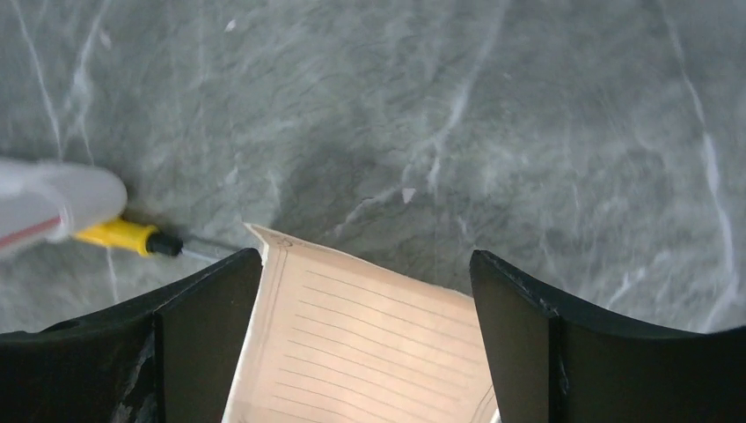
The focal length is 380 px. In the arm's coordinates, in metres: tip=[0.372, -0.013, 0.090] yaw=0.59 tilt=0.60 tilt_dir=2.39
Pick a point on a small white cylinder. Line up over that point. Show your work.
Small white cylinder: pixel (61, 197)
Where the gripper would land: (392, 202)
Gap right in the image: about -0.167 m
Gap up in the image: about 0.012 m
Image right, in the arm's axes = (cos(yaw), sin(yaw)) = (cos(0.59), sin(0.59)) = (0.831, 0.556)
Image up, in the arm's axes = (-sin(yaw), cos(yaw)) = (-0.556, 0.831)
Move = gap right * image right + gap up * image up = -0.167 * (0.831, 0.556) + 0.012 * (-0.556, 0.831) = (-0.145, -0.083) m
New position = tip + move = (0.372, -0.013) + (-0.145, -0.083) = (0.227, -0.096) m
Distance to move = sqrt((-0.145)^2 + (-0.083)^2) = 0.167 m
Lined up before the move (within 0.02 m)? 0.167 >= 0.02, so no
